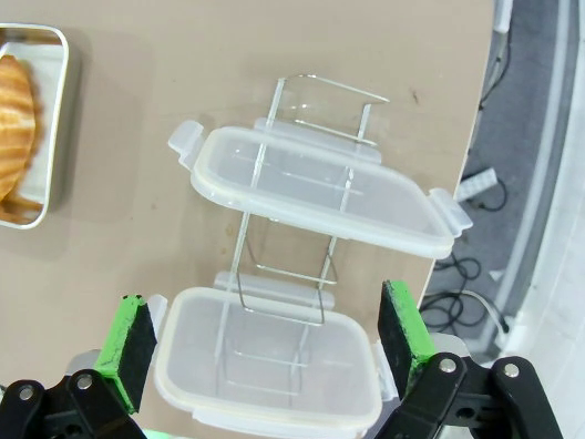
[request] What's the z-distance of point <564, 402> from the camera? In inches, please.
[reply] Somewhere near 42.1 in.
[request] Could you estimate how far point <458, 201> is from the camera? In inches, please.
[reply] The depth is 53.7 in.
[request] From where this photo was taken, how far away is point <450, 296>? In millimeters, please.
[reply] Roughly 1485 mm from the viewpoint.
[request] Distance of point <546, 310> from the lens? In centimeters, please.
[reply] About 130.3 cm.
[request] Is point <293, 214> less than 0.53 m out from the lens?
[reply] yep
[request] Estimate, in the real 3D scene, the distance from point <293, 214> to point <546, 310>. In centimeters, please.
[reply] Estimated: 149.1 cm.
